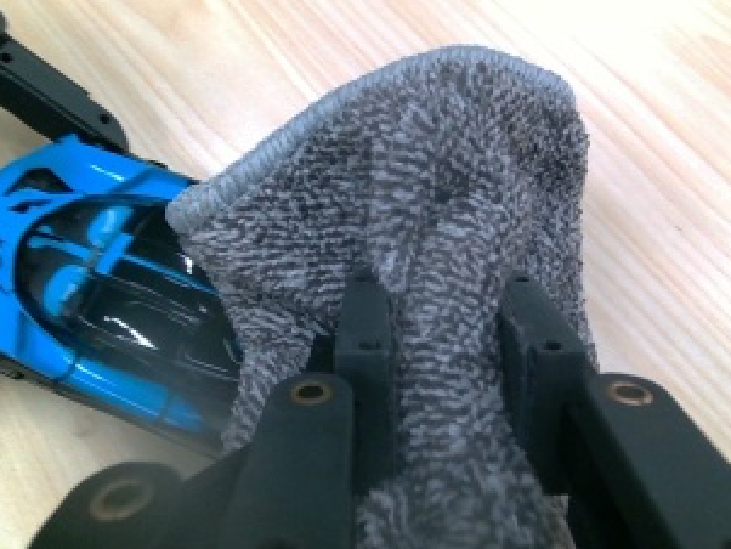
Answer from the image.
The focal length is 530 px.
Prompt: farther from camera: point (149, 392) or the bunched grey cloth at (423, 265)?
Response: Point (149, 392)

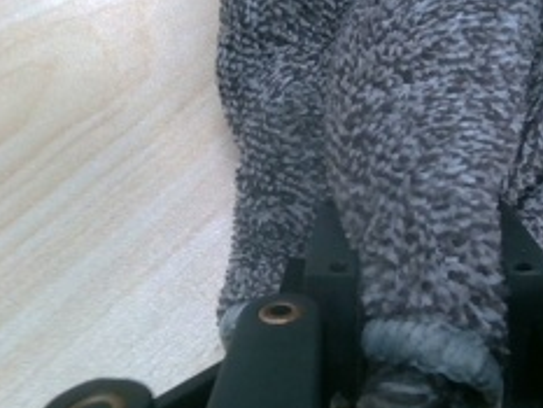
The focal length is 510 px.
Prompt: farther from camera: the cloth at (415, 96) or point (124, 248)?
Response: Point (124, 248)

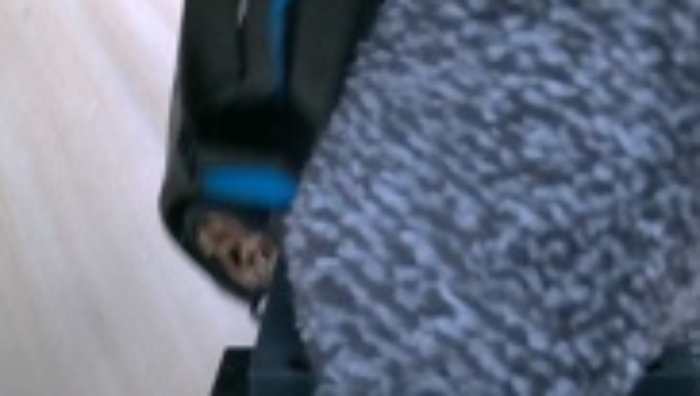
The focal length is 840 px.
Prompt: farther from camera: the soft grey cloth at (551, 178) or point (186, 124)?
Response: Point (186, 124)

